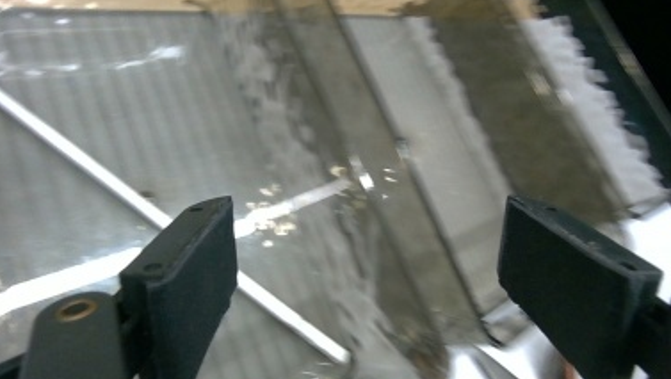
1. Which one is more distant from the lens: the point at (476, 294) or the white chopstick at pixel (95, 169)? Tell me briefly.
The point at (476, 294), I'd say.
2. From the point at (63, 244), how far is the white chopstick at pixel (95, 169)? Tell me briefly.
approx 3.9 cm
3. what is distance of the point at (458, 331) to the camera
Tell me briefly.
18.2 cm from the camera.
